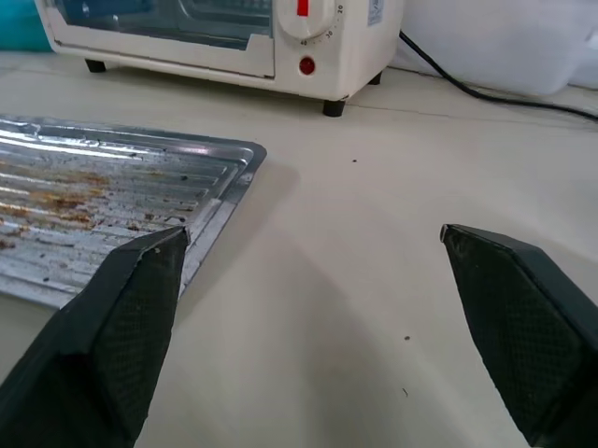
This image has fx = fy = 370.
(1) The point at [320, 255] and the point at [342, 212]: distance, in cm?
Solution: About 3.8 centimetres.
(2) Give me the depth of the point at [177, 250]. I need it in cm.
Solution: About 8.9 centimetres.
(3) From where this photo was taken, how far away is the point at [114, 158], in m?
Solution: About 0.233 metres.
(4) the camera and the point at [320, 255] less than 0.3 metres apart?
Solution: Yes.
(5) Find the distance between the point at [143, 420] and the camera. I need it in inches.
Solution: About 2.7 inches.
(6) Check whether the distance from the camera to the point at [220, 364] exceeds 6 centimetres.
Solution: Yes.
